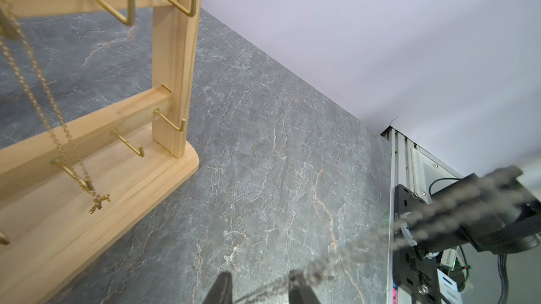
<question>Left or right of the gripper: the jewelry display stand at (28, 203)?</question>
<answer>Left!</answer>
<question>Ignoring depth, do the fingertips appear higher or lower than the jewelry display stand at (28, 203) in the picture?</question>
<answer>The fingertips are lower in the picture.</answer>
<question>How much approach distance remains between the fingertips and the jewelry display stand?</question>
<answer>82 mm along the approach axis.</answer>
